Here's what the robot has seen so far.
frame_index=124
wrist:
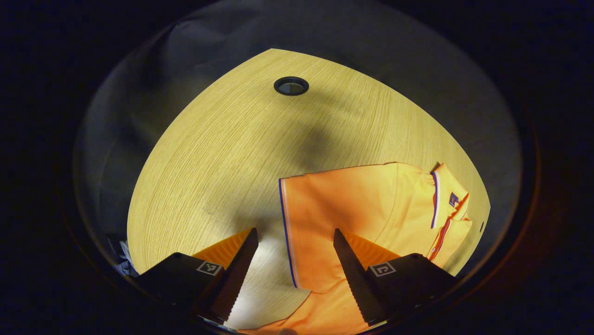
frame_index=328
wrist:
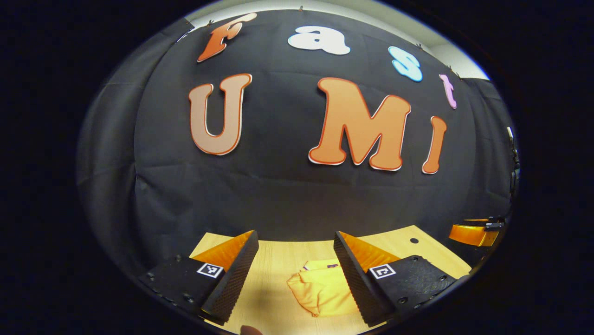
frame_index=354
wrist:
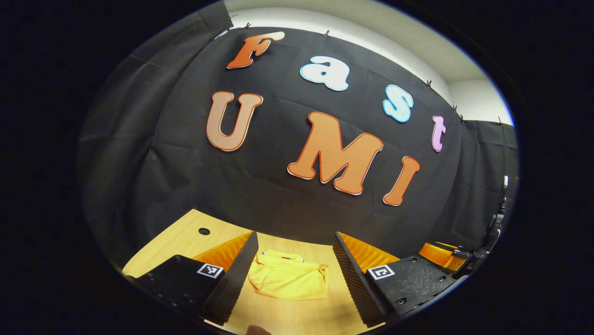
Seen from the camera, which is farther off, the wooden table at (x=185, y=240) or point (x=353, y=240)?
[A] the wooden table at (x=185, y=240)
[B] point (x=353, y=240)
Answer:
A
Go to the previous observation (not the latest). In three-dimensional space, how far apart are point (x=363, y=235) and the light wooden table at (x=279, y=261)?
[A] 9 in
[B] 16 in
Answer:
B
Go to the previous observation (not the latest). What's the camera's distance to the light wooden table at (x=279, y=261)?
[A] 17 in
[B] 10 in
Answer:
A
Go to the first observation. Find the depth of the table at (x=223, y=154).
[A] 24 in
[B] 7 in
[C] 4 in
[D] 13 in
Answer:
B
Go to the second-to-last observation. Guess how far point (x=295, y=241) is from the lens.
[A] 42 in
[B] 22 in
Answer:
B
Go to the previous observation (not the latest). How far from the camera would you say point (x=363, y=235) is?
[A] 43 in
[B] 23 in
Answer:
B
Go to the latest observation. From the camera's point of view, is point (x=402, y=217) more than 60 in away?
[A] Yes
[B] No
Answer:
B
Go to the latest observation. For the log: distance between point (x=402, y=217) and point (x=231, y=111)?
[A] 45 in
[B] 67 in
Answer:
A
